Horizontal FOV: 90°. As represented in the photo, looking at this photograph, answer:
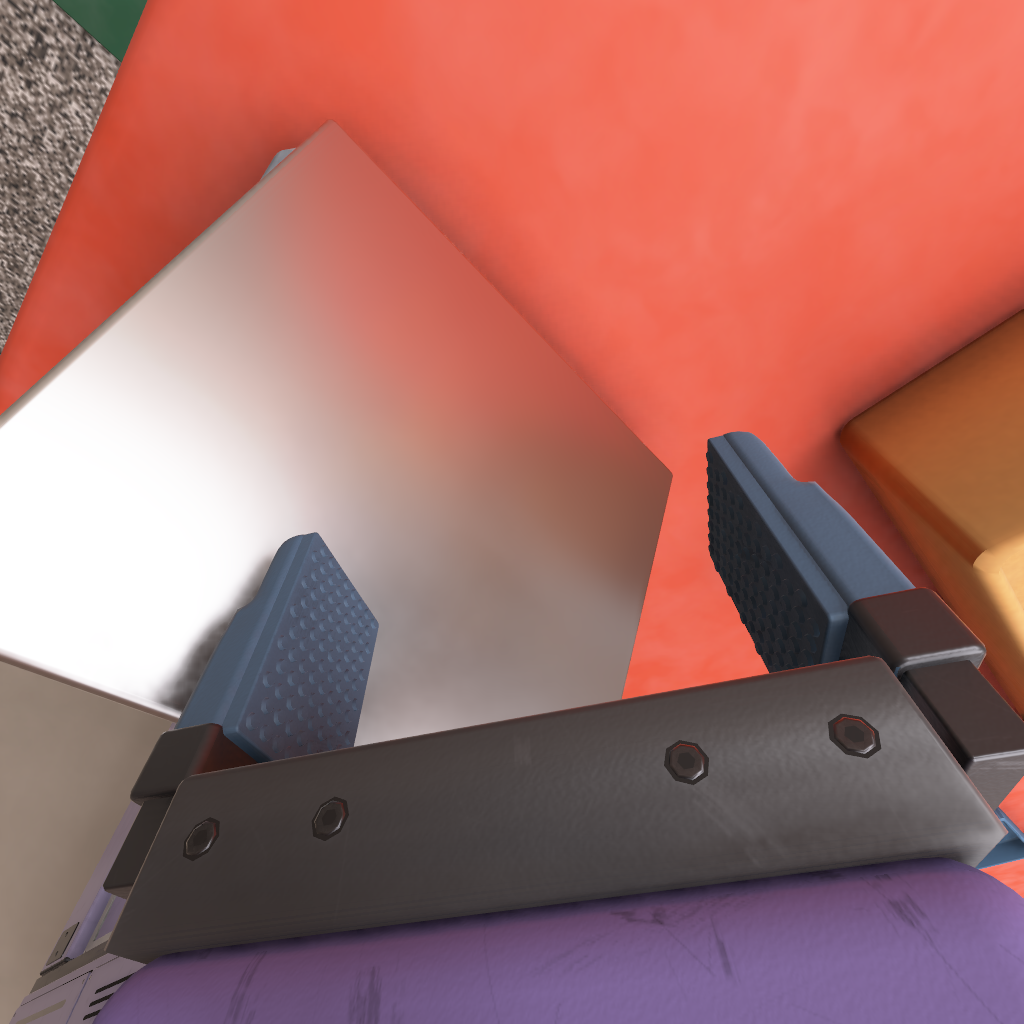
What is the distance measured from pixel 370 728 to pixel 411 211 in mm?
184

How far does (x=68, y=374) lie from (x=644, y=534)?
0.220 m

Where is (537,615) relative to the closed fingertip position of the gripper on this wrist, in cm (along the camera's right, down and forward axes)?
(0.8, 3.2, 6.6)

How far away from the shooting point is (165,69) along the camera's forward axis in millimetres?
203

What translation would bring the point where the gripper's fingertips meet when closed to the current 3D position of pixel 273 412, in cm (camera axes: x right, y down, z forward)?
(-7.2, -3.7, 1.6)

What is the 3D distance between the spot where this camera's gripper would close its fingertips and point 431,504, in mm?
55

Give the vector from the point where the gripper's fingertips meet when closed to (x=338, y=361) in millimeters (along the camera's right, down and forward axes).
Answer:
(-58, -57, 32)

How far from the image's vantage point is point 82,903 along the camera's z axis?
85.7 centimetres

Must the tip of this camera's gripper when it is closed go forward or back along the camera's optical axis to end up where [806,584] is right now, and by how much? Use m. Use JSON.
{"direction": "back", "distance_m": 0.053}

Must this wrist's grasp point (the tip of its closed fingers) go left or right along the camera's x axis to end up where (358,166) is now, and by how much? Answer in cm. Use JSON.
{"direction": "left", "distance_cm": 5.8}

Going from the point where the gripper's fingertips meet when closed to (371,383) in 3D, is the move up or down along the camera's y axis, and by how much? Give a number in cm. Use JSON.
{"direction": "up", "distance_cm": 5.1}

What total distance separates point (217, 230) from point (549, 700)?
18.9 centimetres

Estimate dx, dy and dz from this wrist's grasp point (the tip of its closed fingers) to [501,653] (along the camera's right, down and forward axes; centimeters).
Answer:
(-0.6, 4.3, 5.2)

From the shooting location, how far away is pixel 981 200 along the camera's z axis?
24.0 cm

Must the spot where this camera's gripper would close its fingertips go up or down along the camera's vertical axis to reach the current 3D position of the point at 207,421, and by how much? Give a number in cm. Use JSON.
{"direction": "up", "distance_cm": 3.2}

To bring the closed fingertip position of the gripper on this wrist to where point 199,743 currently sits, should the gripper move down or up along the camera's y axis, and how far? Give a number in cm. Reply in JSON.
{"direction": "down", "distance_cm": 3.0}

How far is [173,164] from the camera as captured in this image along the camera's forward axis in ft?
0.731

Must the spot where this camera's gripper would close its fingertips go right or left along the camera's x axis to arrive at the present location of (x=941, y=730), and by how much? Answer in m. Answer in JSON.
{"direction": "right", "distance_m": 0.049}

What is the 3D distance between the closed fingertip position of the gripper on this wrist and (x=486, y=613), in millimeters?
59

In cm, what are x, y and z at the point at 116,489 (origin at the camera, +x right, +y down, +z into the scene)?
(-9.4, -0.5, 12.0)
